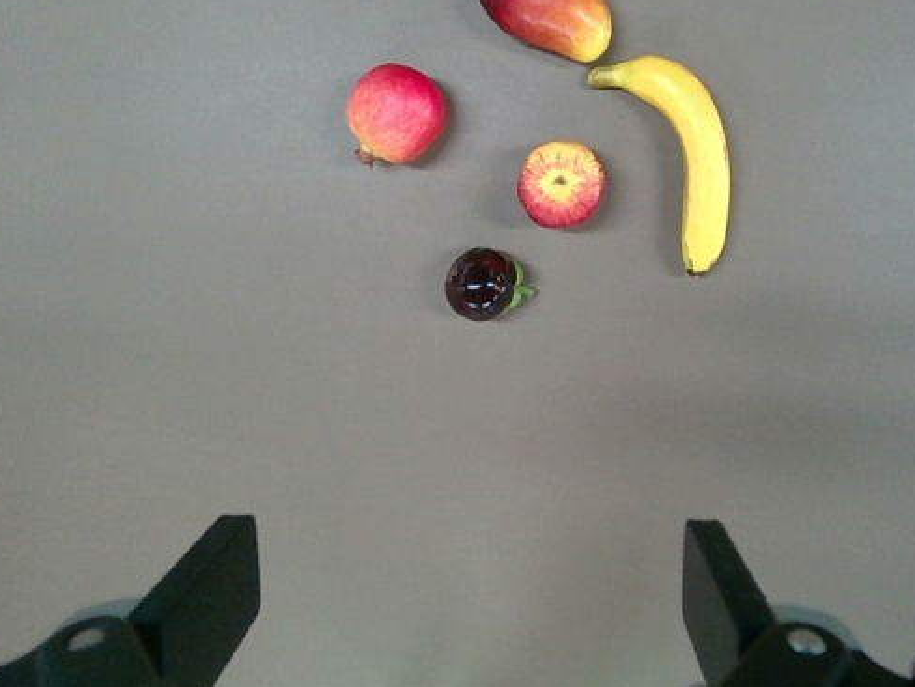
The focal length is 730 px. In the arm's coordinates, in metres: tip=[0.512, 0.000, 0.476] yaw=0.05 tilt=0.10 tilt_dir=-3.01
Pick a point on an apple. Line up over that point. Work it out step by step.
Apple: at (561, 185)
Going straight down, the gripper lands at: (557, 302)
Offset right in the picture ≈ 0.008 m
Offset up in the picture ≈ 0.099 m
Picture right, in the arm's axes = (cos(yaw), sin(yaw)) = (cos(0.05), sin(0.05)) = (0.999, 0.050)
Picture up, in the arm's axes = (-sin(yaw), cos(yaw)) = (-0.050, 0.999)
Move = offset right · picture right + offset up · picture up = 0.008 · (0.999, 0.050) + 0.099 · (-0.050, 0.999) = (0.003, 0.099) m
Target = tip + move = (0.512, 0.000) + (0.003, 0.099) = (0.515, 0.099) m
Distance to move = √(0.003² + 0.099²) = 0.099 m
Already lined up (within 0.02 m)? 0.099 ≥ 0.02, so no
